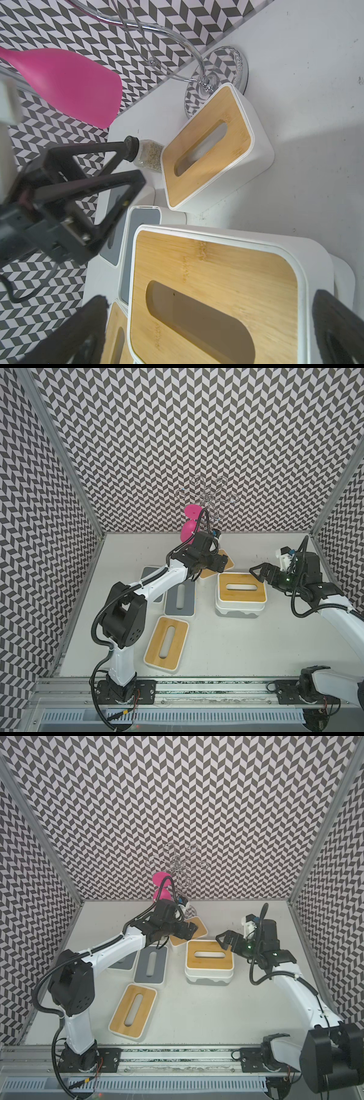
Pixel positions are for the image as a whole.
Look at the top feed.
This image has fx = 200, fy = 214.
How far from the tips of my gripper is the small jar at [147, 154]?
The fingertips are 12.3 in from the small jar at [147, 154].
